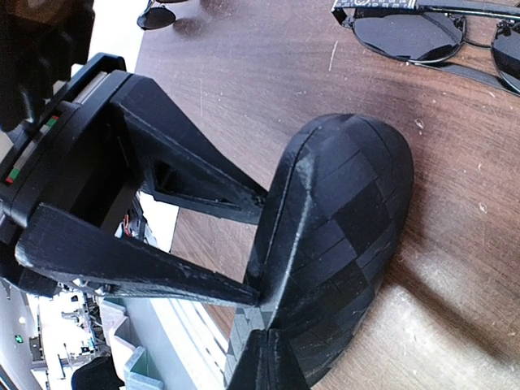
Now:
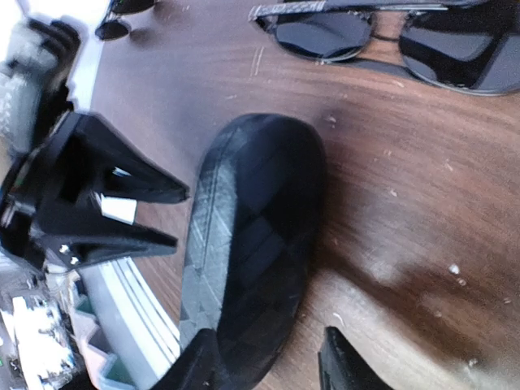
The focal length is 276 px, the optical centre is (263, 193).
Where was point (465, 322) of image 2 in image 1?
out of view
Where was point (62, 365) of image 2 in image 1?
[83, 347]
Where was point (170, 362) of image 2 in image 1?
[206, 364]
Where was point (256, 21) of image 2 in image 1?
[332, 13]
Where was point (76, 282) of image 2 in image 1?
hidden
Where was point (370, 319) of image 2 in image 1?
[442, 336]
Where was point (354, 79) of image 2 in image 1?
[443, 84]
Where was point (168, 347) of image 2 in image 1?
[206, 347]
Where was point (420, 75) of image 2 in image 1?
[512, 86]
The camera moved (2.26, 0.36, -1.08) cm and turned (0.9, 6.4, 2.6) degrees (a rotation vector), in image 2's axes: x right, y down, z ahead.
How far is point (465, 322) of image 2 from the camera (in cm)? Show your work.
Match in image 1: out of view, so can't triangulate
Depth by eye ≈ 8.2 cm
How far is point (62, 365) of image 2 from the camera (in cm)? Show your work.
Match in image 1: (83, 347)
Lens distortion: too large to triangulate
Depth by eye ≈ 230.9 cm
